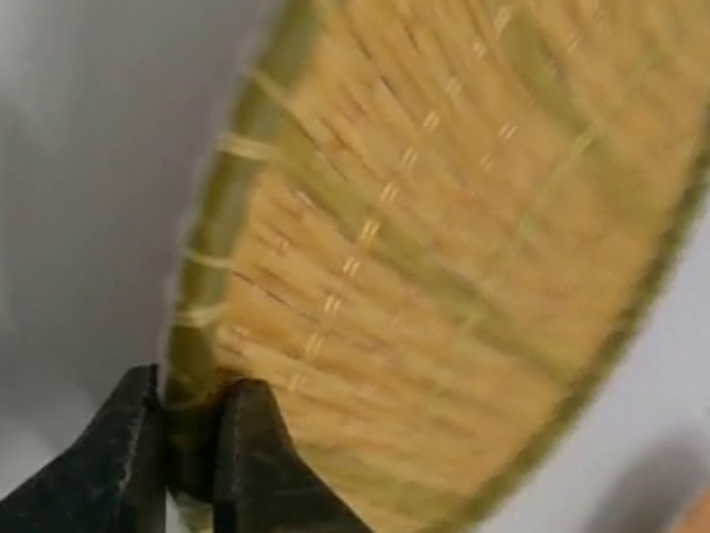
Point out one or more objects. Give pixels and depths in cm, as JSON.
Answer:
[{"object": "woven plate", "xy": [510, 146], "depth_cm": 19.1}]

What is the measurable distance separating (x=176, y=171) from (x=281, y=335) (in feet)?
0.11

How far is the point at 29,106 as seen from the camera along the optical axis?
134mm

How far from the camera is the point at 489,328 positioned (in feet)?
0.69

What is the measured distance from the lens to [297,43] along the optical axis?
12.5cm

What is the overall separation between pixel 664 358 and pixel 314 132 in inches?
9.24

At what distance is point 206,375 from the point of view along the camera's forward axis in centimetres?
13.1

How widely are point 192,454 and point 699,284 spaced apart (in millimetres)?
266

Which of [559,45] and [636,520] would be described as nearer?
[559,45]

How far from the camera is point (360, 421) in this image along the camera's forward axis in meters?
0.18

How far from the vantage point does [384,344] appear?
0.18m

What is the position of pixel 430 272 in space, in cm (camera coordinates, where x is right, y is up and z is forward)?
(1.5, -0.1, 18.6)

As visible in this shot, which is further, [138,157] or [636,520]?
[636,520]

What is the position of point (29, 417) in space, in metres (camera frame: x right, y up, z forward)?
(-0.053, -0.024, 0.143)

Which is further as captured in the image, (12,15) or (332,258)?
(332,258)

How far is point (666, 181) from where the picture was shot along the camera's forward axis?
0.25 m

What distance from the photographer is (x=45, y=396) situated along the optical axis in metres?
0.14

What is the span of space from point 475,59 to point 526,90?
0.79 inches
